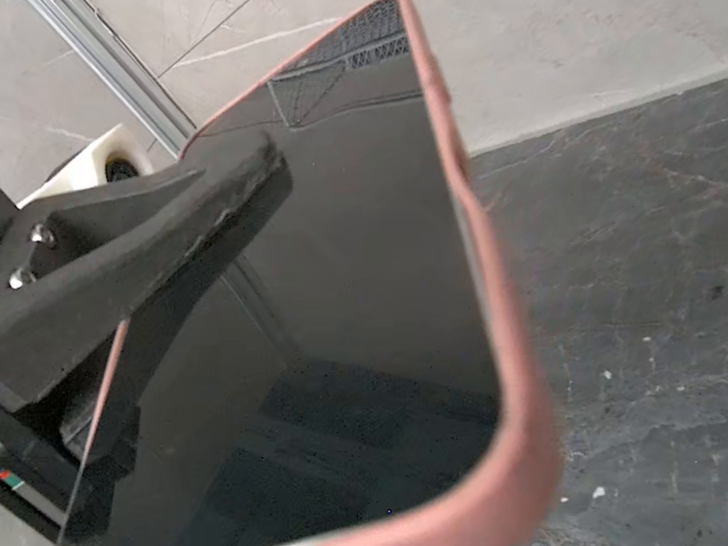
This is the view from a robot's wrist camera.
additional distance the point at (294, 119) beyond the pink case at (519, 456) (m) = 0.09
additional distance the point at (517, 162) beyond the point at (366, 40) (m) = 0.42
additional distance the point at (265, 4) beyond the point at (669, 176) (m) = 0.16
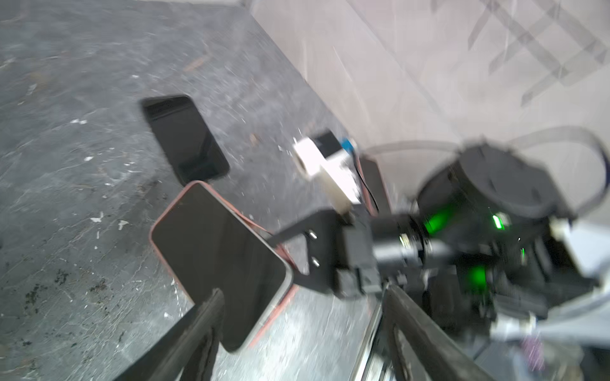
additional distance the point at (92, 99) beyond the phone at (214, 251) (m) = 0.12
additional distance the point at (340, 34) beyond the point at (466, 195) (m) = 0.41
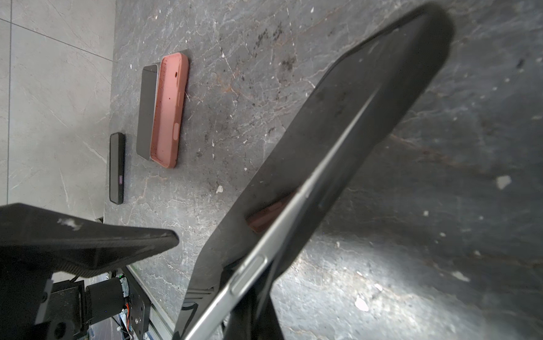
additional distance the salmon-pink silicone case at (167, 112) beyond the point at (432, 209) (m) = 0.18
